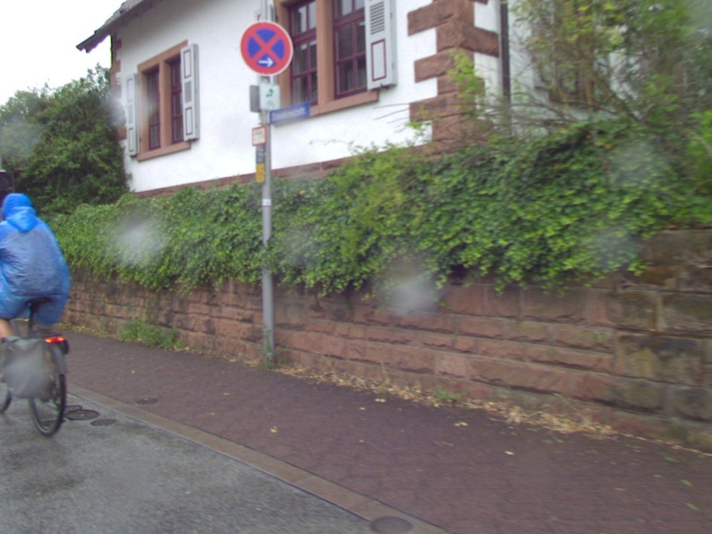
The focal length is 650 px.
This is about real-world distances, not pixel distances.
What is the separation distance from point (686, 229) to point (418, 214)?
205 cm

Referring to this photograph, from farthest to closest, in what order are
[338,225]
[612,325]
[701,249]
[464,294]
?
[338,225], [464,294], [612,325], [701,249]

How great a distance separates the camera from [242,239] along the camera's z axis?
25.5ft

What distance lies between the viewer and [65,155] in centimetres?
1361

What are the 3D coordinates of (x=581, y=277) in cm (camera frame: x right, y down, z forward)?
(160, 7, 485)

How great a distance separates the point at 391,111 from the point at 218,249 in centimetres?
291

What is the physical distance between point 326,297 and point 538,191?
7.29ft

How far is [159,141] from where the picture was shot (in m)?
14.2

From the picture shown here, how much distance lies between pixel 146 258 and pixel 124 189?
5.84m

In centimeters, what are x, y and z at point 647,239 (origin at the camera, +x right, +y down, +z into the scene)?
(198, -19, 466)

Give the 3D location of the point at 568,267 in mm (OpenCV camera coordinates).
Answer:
(1535, 3, 4916)

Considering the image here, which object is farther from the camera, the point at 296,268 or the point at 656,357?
the point at 296,268

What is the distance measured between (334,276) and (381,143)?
310 cm

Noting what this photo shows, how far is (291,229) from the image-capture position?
23.7 ft

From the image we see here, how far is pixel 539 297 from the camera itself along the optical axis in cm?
510

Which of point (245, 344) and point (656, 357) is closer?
point (656, 357)

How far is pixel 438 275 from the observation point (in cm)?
557

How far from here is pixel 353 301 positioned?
6.31 m

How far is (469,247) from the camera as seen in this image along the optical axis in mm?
5430

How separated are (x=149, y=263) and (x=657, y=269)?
6769 mm

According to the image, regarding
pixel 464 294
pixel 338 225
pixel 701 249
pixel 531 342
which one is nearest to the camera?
pixel 701 249

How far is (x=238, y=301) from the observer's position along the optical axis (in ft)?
25.8

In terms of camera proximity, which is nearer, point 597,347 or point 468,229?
point 597,347
